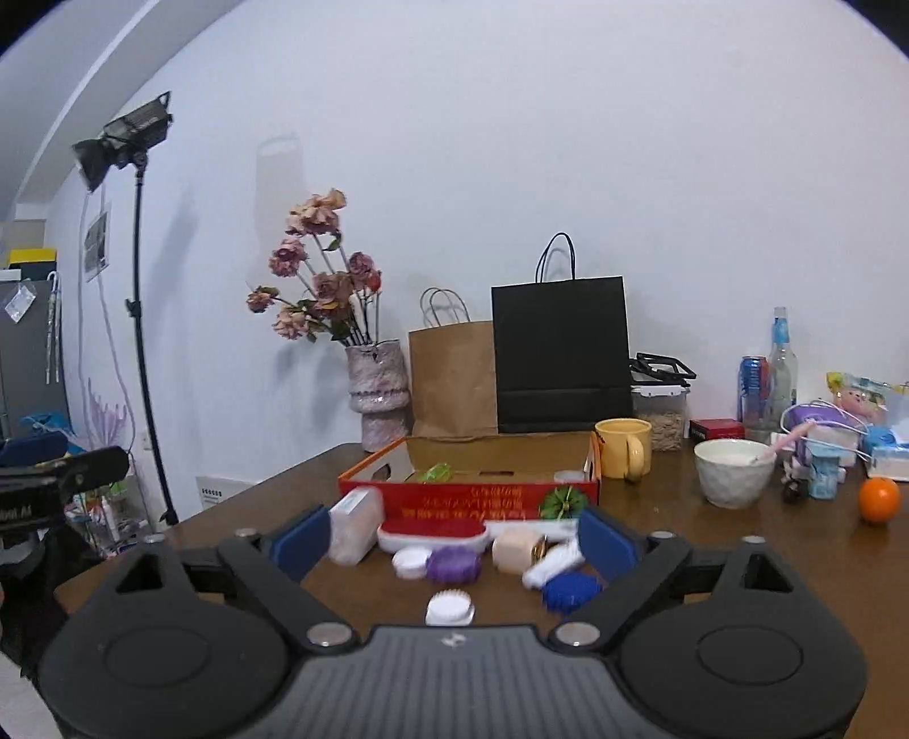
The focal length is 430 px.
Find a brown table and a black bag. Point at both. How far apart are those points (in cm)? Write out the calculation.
Brown table: pixel (724, 524), depth ≈ 42.4 cm
Black bag: pixel (562, 352), depth ≈ 75.5 cm
Gap in the image plane ≈ 27.7 cm
Depth gap = 75.5 - 42.4 = 33.1 cm
Straight-line distance = sqrt(gap in the image plane^2 + depth gap^2) = sqrt(27.7^2 + 33.1^2) = 43.2 cm
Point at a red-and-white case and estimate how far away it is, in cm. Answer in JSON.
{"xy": [432, 535], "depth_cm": 45.7}
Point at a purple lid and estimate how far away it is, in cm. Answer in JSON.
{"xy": [452, 564], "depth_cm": 40.1}
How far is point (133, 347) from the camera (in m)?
1.434
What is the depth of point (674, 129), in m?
0.673
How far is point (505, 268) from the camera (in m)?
0.869
